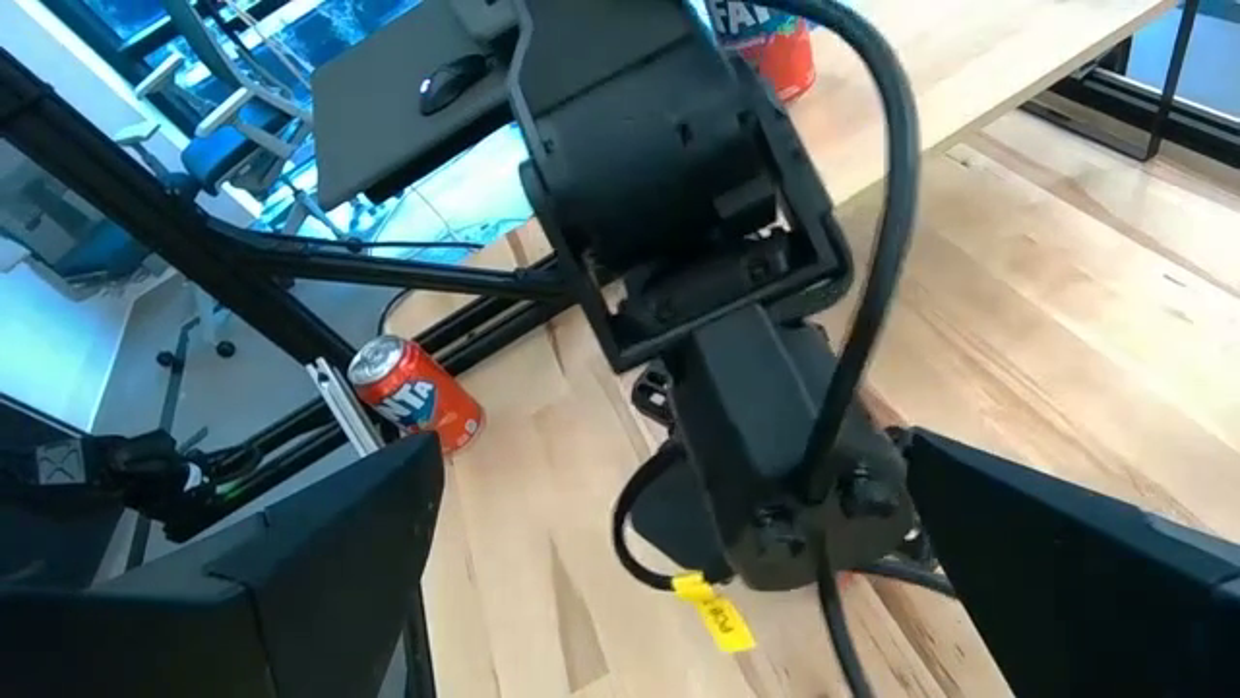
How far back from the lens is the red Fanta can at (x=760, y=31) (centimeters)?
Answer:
Approx. 43.3 cm
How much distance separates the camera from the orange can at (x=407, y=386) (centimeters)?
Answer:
Approx. 53.8 cm
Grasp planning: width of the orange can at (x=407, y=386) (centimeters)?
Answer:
Approx. 6.4 cm
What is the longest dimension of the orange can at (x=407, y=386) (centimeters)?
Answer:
Approx. 13.0 cm
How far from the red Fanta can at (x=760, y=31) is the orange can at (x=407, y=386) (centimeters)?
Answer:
Approx. 39.1 cm
